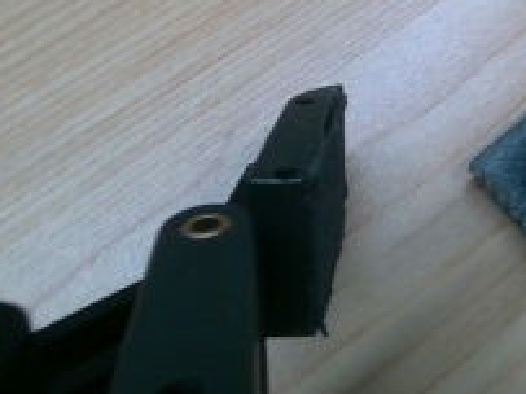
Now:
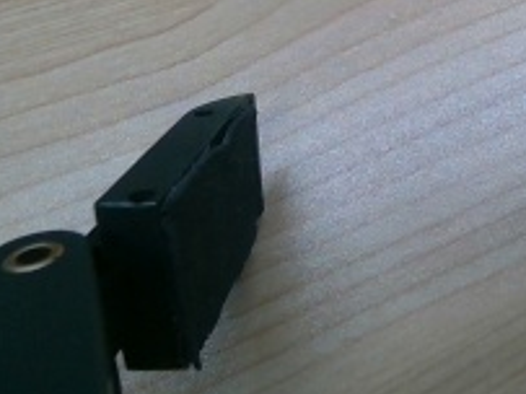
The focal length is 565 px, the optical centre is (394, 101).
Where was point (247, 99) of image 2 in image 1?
on the gripper
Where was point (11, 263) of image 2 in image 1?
on the gripper
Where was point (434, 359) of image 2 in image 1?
out of view
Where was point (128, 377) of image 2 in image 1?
on the gripper
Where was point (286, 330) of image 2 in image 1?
moved
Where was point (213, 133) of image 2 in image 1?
on the gripper
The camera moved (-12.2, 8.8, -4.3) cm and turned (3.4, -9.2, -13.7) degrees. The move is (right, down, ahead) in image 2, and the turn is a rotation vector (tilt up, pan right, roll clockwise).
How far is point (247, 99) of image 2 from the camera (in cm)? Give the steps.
Match in image 1: it moves with the camera, so can't triangulate
Estimated depth ~ 8.8 cm
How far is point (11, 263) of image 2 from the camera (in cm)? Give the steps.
Match in image 1: it moves with the camera, so can't triangulate
Estimated depth ~ 6.0 cm
